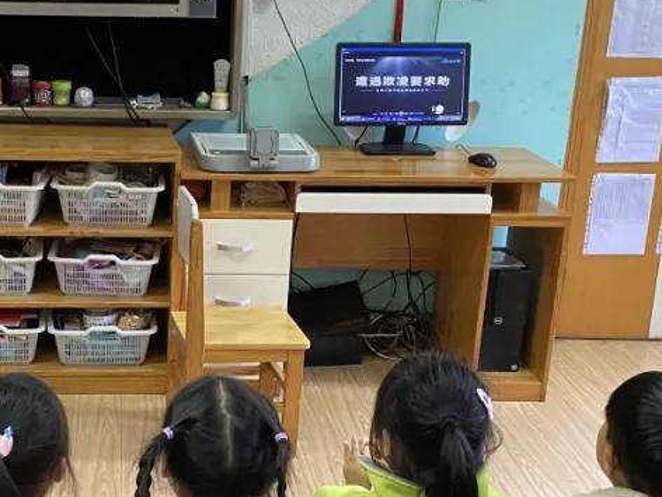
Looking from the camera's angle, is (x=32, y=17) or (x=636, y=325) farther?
(x=636, y=325)

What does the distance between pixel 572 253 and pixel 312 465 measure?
5.27ft

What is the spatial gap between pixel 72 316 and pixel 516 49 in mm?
1815

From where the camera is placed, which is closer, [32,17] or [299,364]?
[299,364]

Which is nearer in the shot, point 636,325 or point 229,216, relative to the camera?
point 229,216

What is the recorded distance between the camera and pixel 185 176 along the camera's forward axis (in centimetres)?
337

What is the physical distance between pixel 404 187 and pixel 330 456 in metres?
0.96

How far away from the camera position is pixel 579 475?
3215 mm

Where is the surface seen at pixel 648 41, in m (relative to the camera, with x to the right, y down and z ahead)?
(1.10, -0.72, 4.10)

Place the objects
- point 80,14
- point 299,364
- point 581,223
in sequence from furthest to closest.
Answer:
1. point 581,223
2. point 80,14
3. point 299,364

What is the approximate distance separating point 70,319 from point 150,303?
0.92 ft

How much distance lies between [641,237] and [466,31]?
40.8 inches

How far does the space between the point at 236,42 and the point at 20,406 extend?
2.36 meters

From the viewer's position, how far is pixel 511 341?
382cm

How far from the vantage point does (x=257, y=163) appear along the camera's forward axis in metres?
3.38

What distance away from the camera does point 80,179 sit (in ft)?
11.1

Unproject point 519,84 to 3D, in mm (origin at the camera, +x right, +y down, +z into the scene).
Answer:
(653, -571, 4051)

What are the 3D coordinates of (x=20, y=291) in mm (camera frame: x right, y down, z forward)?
(-986, 133, 3381)

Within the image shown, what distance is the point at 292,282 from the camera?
13.5ft

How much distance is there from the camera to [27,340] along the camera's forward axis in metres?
3.44

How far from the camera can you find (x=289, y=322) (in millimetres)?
3145

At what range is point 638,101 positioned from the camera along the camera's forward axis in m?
4.14

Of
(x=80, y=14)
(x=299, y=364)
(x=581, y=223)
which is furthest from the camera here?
(x=581, y=223)
